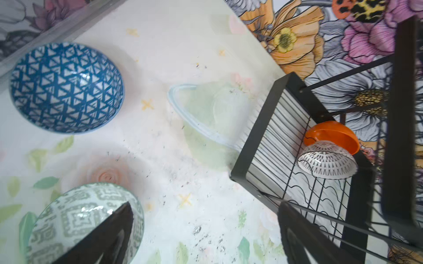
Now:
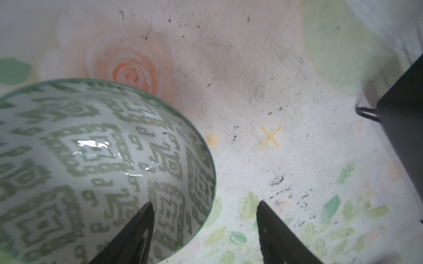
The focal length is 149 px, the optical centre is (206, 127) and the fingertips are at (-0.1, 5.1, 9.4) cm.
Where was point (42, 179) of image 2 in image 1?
[52, 236]
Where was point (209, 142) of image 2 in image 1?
[149, 208]
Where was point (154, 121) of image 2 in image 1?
[117, 198]
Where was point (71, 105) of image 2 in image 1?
[81, 193]
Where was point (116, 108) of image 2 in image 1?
[99, 193]
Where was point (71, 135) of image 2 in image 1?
[72, 210]
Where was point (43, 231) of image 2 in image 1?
out of view
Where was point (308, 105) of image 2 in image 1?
[202, 179]
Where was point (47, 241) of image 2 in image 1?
out of view
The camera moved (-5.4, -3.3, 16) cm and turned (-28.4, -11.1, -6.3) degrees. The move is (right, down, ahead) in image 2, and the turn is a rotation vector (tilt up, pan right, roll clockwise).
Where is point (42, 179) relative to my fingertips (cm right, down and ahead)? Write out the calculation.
Match in image 1: (52, 236)
Lens distortion: small
With the camera's turn undone = (52, 236) rotated by (28.4, 11.1, 6.3) degrees = (115, 129)
Disparity in x = 115 - 42 = 73 px
Pixels from centre = 115 - 206 = -91 px
Depth = (focal length × move right - pixels from centre × move ahead) / disparity = (149 × (-5.4) - (-91) × 16) / 73 = (-804.6 - (-1456)) / 73 = 651.4 / 73 = 8.9 cm
Right of the camera = (x - centre x) × depth / focal length = (42 - 206) × 8.9 / 149 = -9.8 cm
Down from the camera = (y - centre y) × depth / focal length = (179 - 127) × 8.9 / 149 = 3.1 cm
Offset = (right, down, depth) - fingertips = (-9.8, 3.1, 8.9) - (-0.1, 5.1, 9.4) = (-9.7, -2.0, -0.5) cm
Would closing now pinch that exact spot? no
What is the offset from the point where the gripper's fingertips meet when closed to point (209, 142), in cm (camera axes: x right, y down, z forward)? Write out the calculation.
Match in image 1: (149, 208)
Lens distortion: small, but non-square pixels can throw off triangulation
Estimated depth ≈ 14.4 cm
Right of the camera = (x - centre x) × depth / focal length = (209 - 206) × 14.4 / 149 = 0.3 cm
Down from the camera = (y - centre y) × depth / focal length = (142 - 127) × 14.4 / 149 = 1.4 cm
Offset = (right, down, depth) - fingertips = (0.3, 1.4, 14.4) - (-0.1, 5.1, 9.4) = (0.4, -3.7, 5.0) cm
Would closing now pinch that exact spot? no
